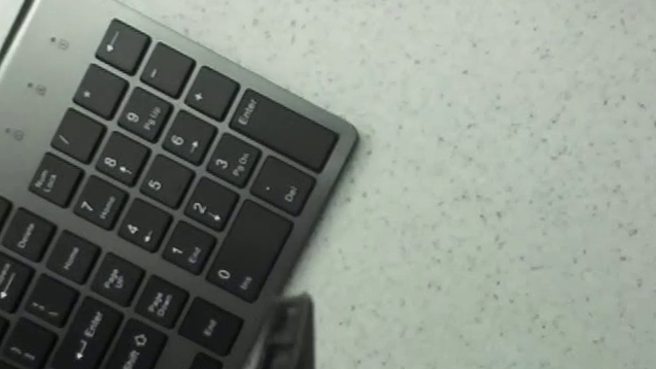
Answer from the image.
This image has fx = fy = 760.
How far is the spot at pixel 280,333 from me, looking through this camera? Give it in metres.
about 0.140 m

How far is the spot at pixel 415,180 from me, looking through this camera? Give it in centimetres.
about 29.4 cm

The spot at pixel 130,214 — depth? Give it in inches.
about 11.6 in

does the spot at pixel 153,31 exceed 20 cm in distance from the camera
yes

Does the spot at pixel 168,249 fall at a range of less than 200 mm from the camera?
no

